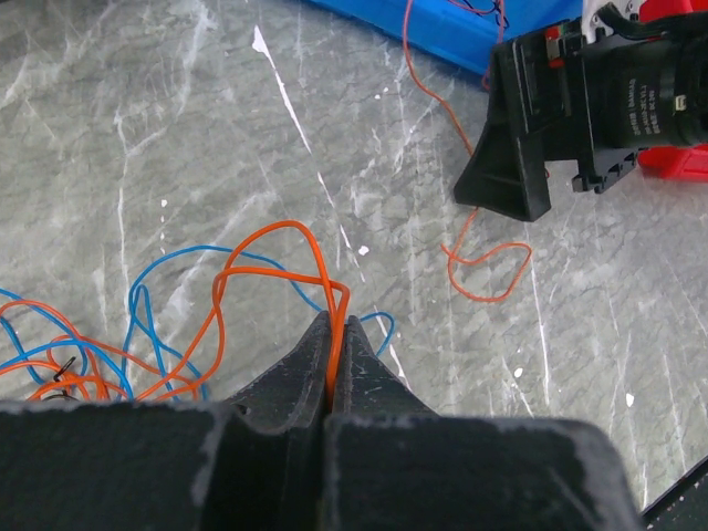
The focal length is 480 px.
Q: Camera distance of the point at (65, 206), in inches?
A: About 10.5 inches
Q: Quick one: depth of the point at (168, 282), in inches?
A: About 10.8 inches
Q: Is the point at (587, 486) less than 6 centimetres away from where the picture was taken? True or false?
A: True
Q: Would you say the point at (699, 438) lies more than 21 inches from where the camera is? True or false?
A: False
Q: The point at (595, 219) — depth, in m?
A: About 0.405 metres
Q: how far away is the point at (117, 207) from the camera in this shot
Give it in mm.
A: About 276 millimetres
